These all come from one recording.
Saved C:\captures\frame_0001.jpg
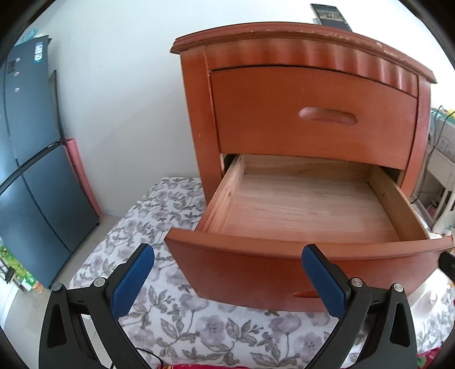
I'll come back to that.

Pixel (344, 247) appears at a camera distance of 12.2 cm.
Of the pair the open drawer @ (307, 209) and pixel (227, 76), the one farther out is the open drawer @ (307, 209).
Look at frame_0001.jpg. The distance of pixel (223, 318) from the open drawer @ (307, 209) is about 28.5 cm.
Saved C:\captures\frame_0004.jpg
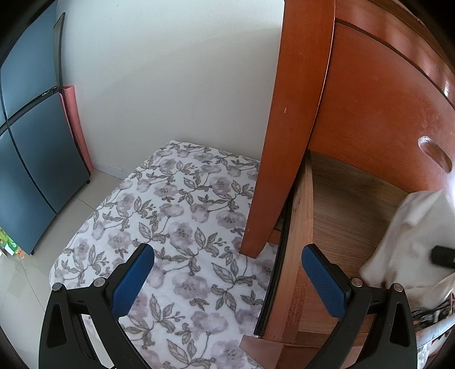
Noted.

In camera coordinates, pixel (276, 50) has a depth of 35.9 cm.
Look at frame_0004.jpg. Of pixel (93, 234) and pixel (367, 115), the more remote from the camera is pixel (93, 234).
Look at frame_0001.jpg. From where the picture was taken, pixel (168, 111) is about 67.1 cm away.
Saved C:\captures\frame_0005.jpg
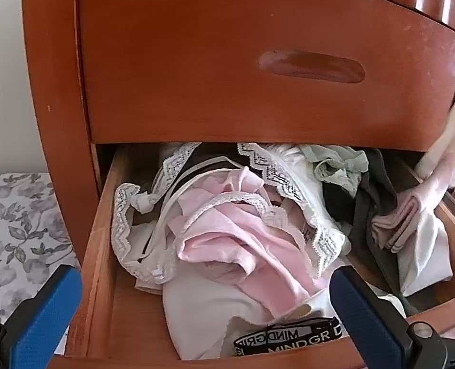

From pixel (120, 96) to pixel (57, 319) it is 18.2 cm.
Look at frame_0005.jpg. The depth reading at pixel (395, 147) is 28.6 cm.
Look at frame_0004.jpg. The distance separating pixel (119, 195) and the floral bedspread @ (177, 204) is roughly 19.8 cm.
